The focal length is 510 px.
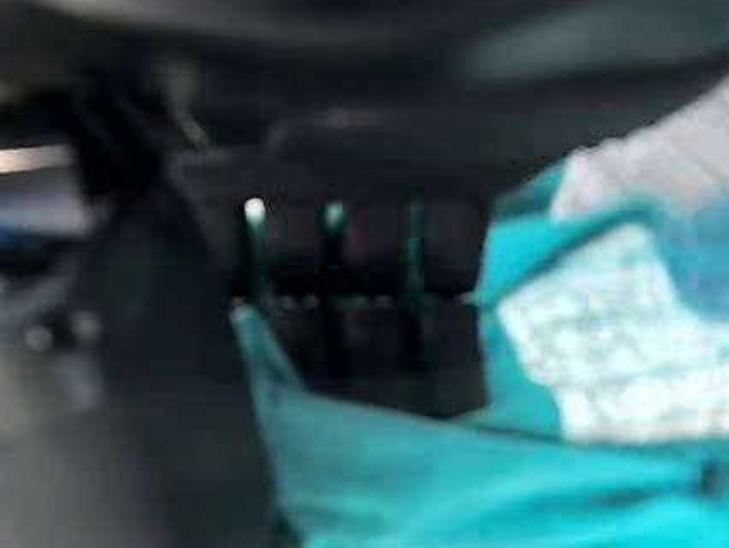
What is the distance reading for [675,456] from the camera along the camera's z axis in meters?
0.161

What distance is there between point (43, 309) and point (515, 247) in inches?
6.66

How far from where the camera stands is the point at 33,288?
0.185ft

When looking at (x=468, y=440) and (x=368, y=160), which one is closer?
(x=368, y=160)

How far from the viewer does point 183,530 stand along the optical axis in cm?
8.6

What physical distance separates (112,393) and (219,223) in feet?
0.127

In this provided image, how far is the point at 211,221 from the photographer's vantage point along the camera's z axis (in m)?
0.093

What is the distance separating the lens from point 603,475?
150 millimetres

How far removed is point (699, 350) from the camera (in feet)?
0.570

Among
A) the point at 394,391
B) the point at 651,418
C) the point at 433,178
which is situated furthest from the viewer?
the point at 651,418

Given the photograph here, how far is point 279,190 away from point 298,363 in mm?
54

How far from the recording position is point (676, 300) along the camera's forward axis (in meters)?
0.180

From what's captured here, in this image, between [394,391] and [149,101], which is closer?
[149,101]

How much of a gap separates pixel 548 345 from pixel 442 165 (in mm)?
115

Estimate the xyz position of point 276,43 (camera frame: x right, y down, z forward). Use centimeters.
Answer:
(-0.9, -2.2, 5.2)

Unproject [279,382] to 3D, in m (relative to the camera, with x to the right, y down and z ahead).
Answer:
(-0.020, 0.026, 0.120)

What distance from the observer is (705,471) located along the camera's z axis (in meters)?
0.159

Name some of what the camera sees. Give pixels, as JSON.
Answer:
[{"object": "teal cloth", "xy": [541, 482]}]
